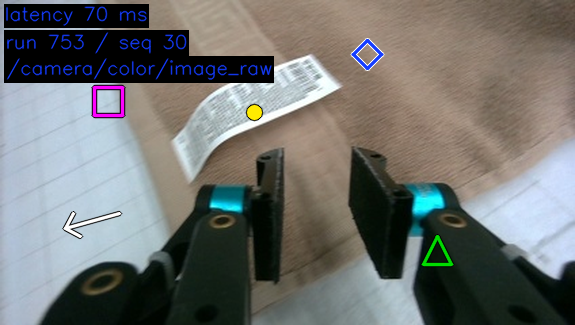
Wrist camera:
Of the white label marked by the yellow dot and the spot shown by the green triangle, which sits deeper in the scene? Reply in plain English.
Between the white label marked by the yellow dot and the spot shown by the green triangle, the one lying at greater depth is the white label marked by the yellow dot.
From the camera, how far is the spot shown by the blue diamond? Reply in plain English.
From where the picture was taken, the spot shown by the blue diamond is about 17.3 centimeters away.
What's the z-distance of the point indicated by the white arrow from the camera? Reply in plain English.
The point indicated by the white arrow appears at a camera distance of 15.0 centimeters.
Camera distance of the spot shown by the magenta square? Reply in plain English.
The estimated depth of the spot shown by the magenta square from the camera is 19.3 centimeters.
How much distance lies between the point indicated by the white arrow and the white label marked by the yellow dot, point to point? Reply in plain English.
Measured point to point, the point indicated by the white arrow and the white label marked by the yellow dot are 11.4 centimeters apart.
